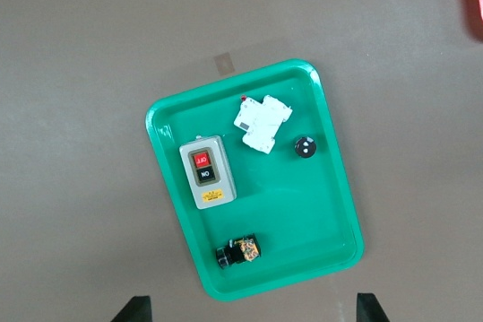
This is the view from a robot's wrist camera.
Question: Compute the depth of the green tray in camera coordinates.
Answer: 555 mm.

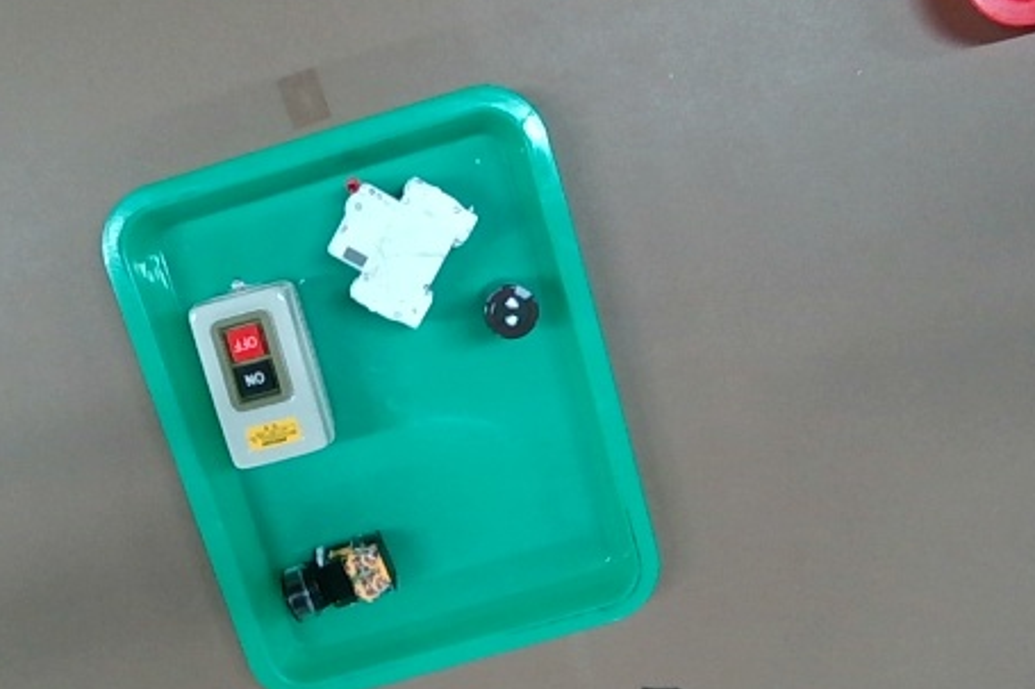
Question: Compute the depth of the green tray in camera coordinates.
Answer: 551 mm.

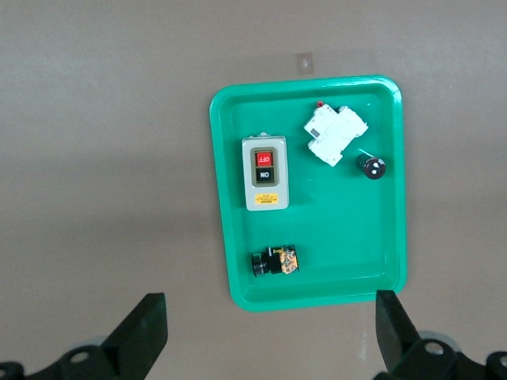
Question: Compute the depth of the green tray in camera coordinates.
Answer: 538 mm.

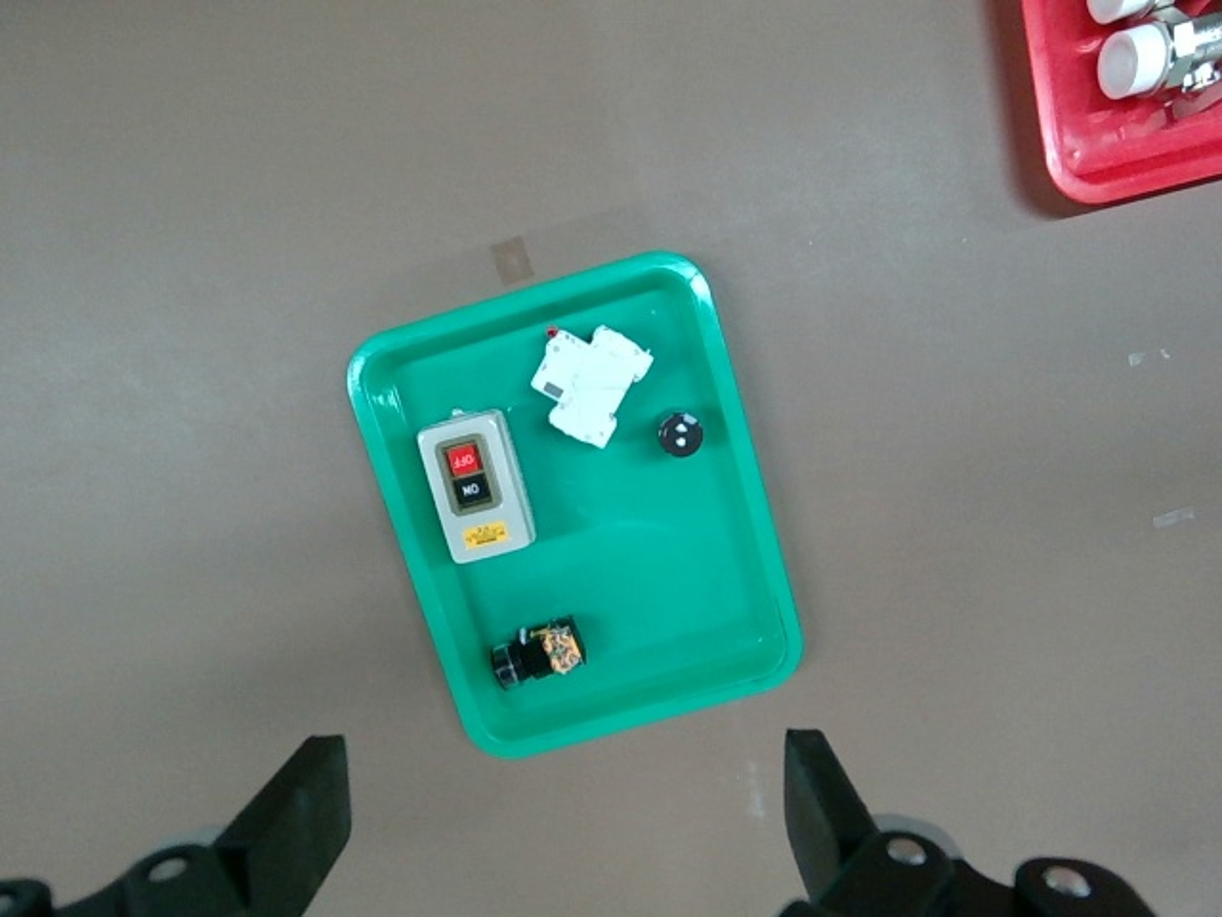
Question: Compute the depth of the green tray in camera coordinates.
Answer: 563 mm.

